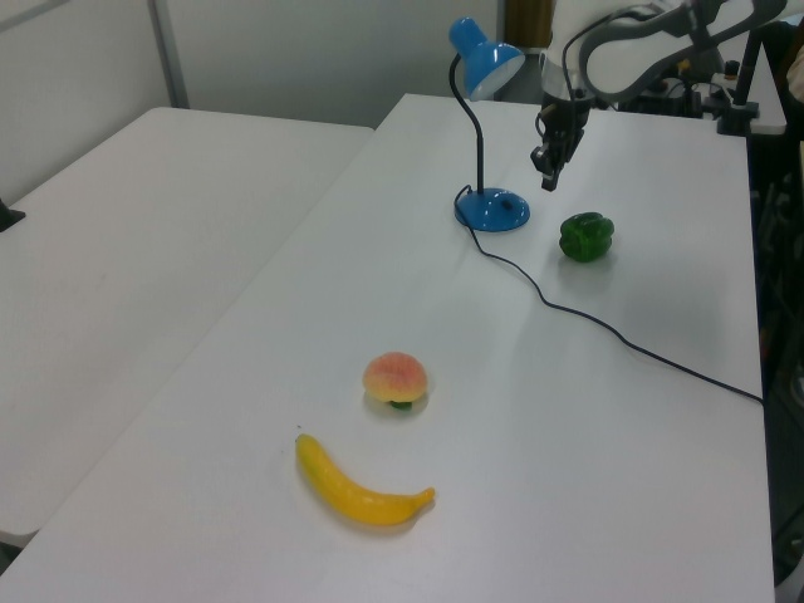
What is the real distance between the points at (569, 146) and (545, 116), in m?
0.080
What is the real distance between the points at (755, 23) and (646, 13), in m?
0.161
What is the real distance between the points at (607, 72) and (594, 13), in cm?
11.8
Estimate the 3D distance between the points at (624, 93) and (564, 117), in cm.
16.8
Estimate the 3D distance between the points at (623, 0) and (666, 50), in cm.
13.5
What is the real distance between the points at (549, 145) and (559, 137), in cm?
2.2
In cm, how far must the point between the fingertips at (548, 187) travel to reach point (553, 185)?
1.9
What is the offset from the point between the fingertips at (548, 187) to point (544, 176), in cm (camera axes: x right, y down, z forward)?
-1.1, -1.5, -2.5
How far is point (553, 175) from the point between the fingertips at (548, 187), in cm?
3.4
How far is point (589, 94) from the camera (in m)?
1.138
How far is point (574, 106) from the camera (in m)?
1.151
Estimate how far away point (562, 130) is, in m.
1.179
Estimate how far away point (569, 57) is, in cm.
110.0
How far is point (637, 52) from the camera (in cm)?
96.3
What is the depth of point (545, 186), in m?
1.278
